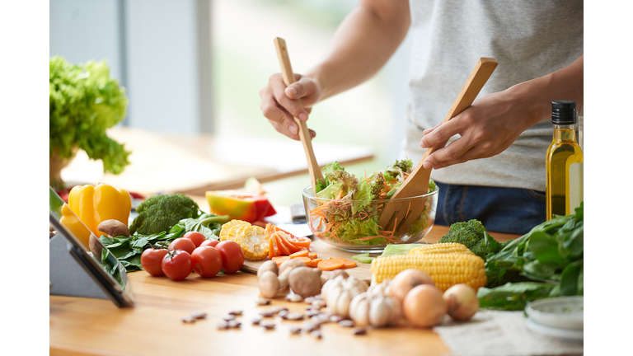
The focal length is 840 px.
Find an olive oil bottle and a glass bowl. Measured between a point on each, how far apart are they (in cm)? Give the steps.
Olive oil bottle: at (564, 162), depth ≈ 128.0 cm
Glass bowl: at (364, 222), depth ≈ 139.7 cm
Difference across the image ≈ 31.1 cm
Depth difference = 139.7 - 128.0 = 11.7 cm
Total distance = √(difference across the image² + depth difference²) = √(31.1² + 11.7²) = 33.2 cm
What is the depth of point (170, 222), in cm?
154.9
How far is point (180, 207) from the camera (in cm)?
158.4
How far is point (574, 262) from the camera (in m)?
1.094
